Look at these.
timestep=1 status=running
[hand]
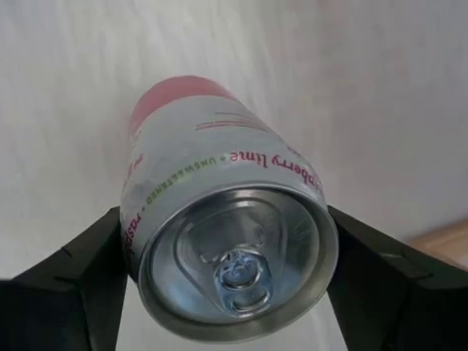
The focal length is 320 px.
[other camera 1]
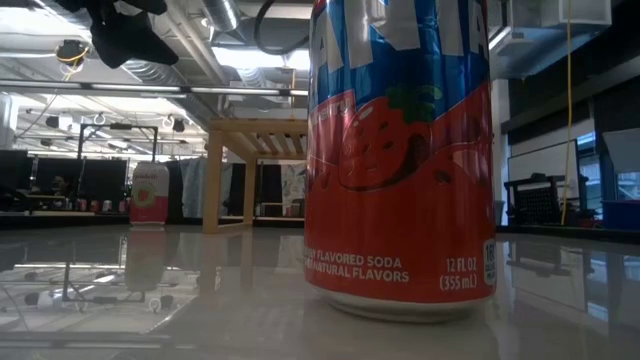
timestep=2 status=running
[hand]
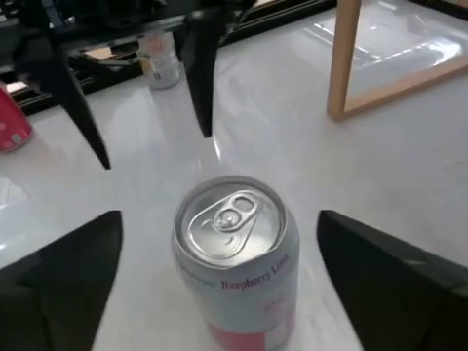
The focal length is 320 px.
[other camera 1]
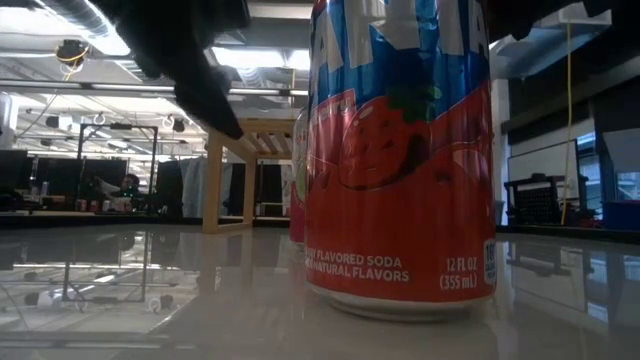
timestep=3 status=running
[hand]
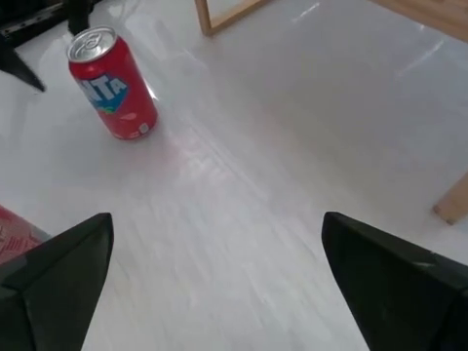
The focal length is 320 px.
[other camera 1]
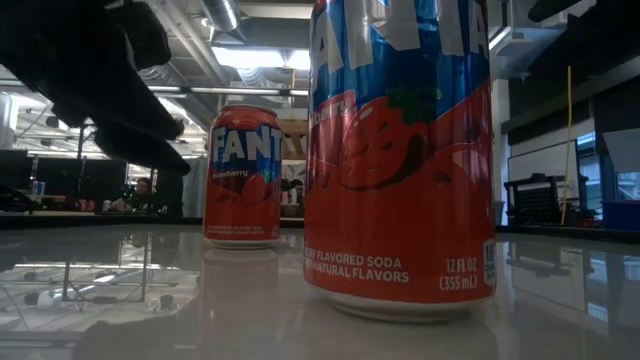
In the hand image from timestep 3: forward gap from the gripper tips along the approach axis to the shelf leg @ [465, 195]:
130 mm
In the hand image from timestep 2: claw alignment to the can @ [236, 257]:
9 mm to the right; 25 mm down
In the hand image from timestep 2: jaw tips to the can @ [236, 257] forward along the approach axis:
19 mm
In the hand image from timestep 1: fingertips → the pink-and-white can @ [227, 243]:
26 mm
